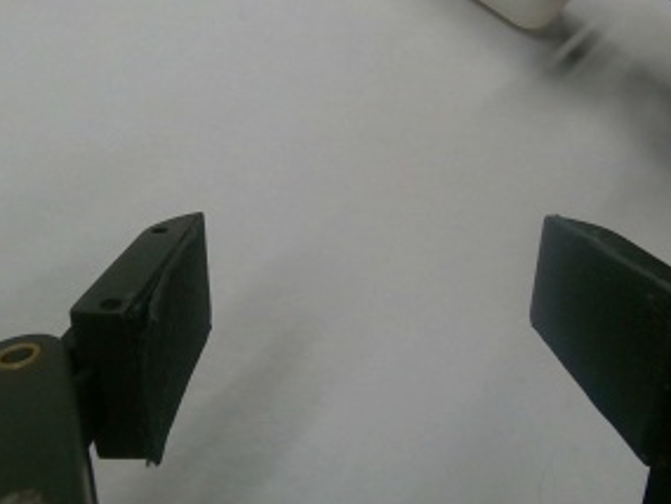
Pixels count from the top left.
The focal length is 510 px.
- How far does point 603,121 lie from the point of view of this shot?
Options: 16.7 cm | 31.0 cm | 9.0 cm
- 31.0 cm
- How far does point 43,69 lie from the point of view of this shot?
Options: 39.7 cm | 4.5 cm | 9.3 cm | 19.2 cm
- 19.2 cm
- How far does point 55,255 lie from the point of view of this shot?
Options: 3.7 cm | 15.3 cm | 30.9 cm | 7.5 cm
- 15.3 cm
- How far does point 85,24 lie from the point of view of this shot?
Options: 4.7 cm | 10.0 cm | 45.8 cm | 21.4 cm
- 21.4 cm
